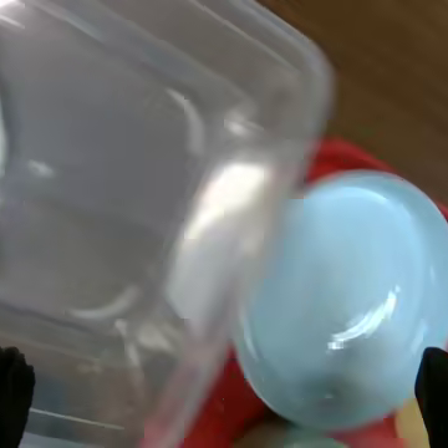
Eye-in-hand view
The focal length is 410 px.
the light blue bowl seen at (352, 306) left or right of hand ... Right.
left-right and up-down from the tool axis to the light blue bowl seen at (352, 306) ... Right: 9.7 cm, down: 11.6 cm.
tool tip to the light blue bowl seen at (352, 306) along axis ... 17.5 cm.
